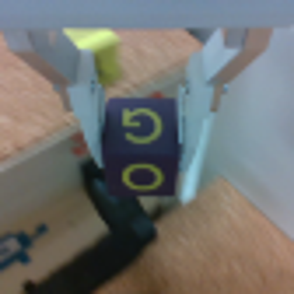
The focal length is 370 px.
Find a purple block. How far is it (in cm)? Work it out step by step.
Position in the image: (141, 148)
Edges: (103, 147), (176, 147)
Size in the image = 176 − 103 = 73 px
True size ≈ 3.3 cm
Distance from the camera = focal length × true size ÷ size in the image = 370 × 3.3 ÷ 73 = 16.7 cm
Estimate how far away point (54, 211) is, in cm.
30.8
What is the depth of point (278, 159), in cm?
37.1
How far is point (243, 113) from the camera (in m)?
0.376
